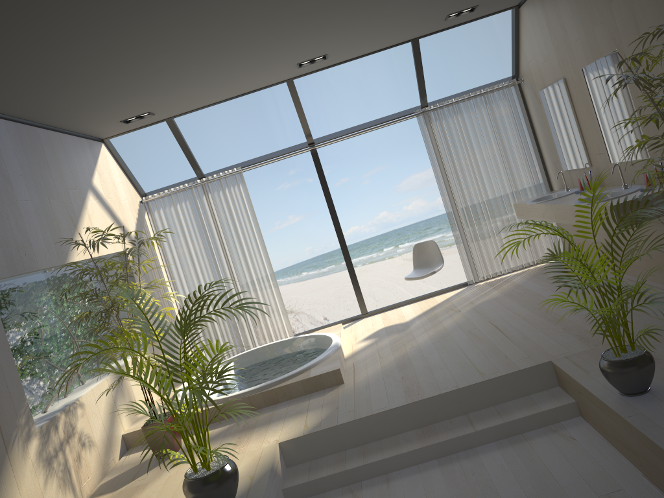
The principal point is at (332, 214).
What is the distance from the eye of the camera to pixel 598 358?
347cm

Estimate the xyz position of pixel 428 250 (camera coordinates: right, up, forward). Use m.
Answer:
(1.07, -0.40, 6.34)

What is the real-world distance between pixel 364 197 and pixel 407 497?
45.8ft

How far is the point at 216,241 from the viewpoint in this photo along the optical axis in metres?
6.59

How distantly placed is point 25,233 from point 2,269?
45 cm

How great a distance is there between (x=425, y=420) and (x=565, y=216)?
231 centimetres

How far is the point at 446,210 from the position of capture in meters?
6.55

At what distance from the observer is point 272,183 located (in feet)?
55.0

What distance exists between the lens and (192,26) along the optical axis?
3743mm

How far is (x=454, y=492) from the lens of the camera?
9.89 feet

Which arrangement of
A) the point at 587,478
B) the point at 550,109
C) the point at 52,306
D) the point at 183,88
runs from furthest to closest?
the point at 550,109, the point at 183,88, the point at 52,306, the point at 587,478

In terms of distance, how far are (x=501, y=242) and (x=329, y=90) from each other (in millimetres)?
11269

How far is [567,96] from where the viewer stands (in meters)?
5.40

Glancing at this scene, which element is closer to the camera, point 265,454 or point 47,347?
point 265,454

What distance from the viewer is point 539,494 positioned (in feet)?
9.10

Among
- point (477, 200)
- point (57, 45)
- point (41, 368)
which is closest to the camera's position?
point (57, 45)

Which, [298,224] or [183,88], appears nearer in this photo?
[183,88]

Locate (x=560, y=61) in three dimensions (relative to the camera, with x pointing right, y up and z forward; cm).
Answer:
(214, 143, 536)

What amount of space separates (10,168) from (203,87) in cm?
180

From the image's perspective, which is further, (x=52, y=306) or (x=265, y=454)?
(x=52, y=306)

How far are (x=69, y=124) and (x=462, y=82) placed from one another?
13.0m

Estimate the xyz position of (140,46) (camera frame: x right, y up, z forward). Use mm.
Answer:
(-1270, 1115, 3805)

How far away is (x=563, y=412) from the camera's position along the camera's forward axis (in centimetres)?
340
